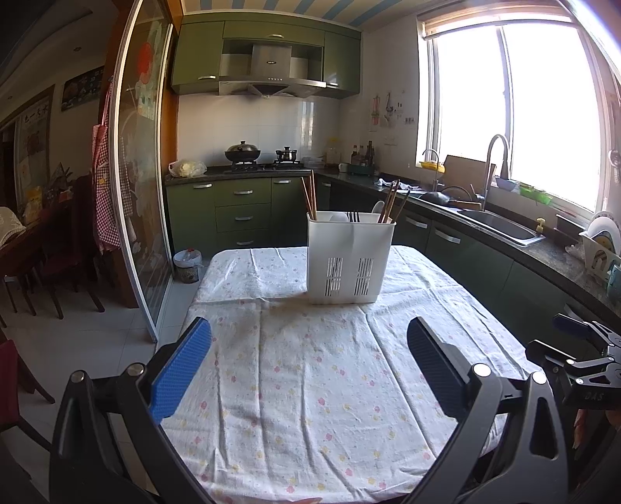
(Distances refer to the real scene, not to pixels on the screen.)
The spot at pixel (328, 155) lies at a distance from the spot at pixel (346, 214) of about 222.6 cm.
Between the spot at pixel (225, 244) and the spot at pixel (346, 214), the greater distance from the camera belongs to the spot at pixel (225, 244).
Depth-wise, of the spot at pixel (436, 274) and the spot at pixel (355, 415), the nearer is the spot at pixel (355, 415).
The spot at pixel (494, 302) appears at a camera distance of 61.5 cm.
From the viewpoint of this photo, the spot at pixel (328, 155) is 240.8 cm away.
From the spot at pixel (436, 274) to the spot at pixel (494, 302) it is 33.2 cm.
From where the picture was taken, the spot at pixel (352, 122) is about 218.4 cm away.
